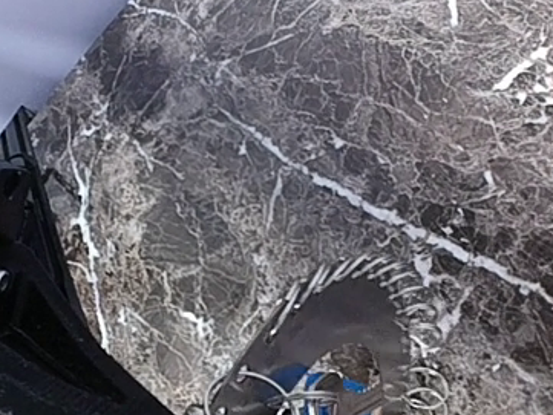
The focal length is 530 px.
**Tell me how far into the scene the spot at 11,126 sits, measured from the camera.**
23.3 inches

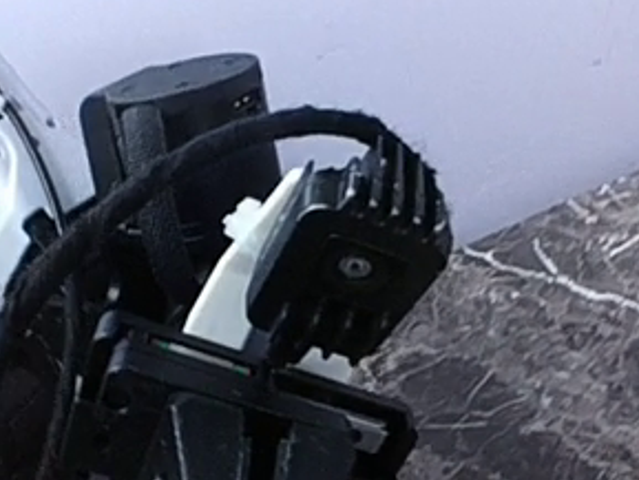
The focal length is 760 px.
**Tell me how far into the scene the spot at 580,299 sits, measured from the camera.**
21.5 inches

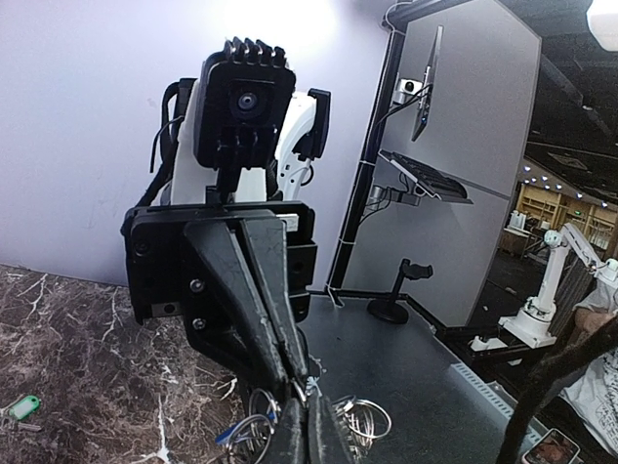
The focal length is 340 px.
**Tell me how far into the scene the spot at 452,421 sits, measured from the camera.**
18.3 inches

